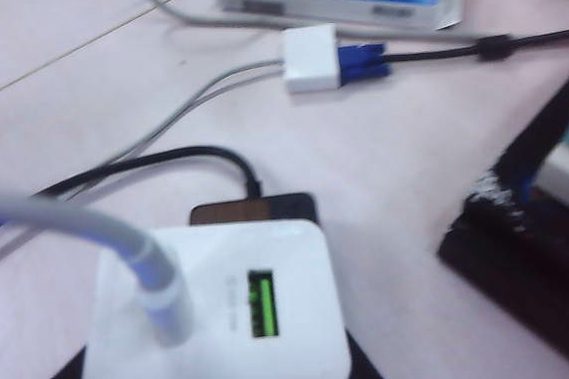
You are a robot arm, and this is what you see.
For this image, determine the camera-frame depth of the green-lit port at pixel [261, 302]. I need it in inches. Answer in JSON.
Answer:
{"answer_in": 3.2}
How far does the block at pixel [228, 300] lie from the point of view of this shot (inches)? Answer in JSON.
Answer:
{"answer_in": 3.2}
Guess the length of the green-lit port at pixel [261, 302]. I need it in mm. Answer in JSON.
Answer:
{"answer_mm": 11}
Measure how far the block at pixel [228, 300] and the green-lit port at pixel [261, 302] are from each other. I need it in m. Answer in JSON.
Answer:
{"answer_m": 0.006}
